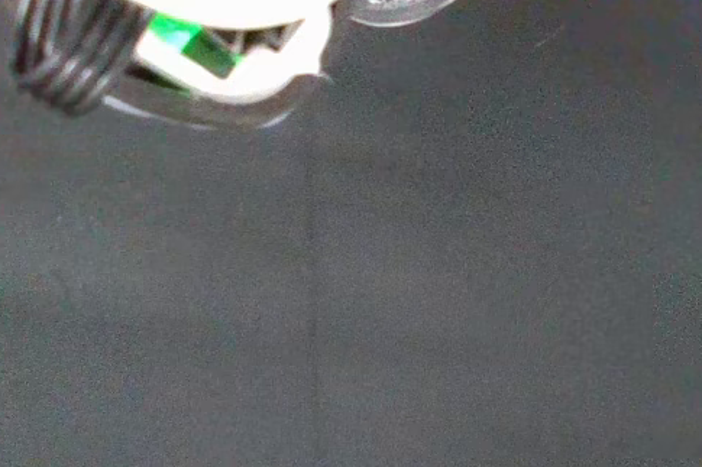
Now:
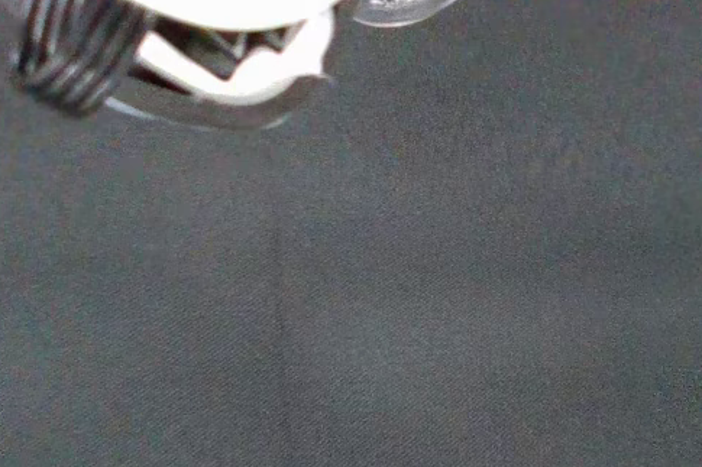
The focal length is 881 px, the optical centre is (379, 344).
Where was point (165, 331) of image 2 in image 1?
[243, 376]
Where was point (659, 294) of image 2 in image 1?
[564, 372]
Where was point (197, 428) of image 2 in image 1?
[262, 442]
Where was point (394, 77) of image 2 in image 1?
[397, 208]
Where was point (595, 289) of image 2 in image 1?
[522, 366]
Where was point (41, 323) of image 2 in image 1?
[165, 365]
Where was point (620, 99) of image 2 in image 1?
[547, 233]
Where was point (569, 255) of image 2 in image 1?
[507, 341]
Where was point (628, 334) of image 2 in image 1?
[542, 398]
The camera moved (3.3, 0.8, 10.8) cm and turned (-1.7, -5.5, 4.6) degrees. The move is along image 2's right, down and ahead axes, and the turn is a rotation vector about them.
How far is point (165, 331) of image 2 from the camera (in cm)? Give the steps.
Same point in image 1: (243, 376)
Lens distortion: small
With the camera's turn undone = (243, 376) rotated by (1.7, 5.5, -4.6) degrees = (330, 357)
Parallax in x = 330 - 165 = 165 px
Pixels from centre = 330 - 379 = -49 px
Depth = (focal length · move right - pixels from centre · move ahead) / parallax = (881 · 3.3 - (-49) · 10.8) / 165 = (2907.3 - (-529.2)) / 165 = 3436.5 / 165 = 20.8 cm
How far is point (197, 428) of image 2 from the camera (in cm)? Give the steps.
Same point in image 1: (262, 442)
Lens distortion: small
With the camera's turn undone = (262, 442) rotated by (1.7, 5.5, -4.6) degrees = (354, 421)
Parallax in x = 354 - 197 = 157 px
Pixels from centre = 354 - 379 = -25 px
Depth = (focal length · move right - pixels from centre · move ahead) / parallax = (881 · 3.3 - (-25) · 10.8) / 157 = (2907.3 - (-270)) / 157 = 3177.3 / 157 = 20.2 cm
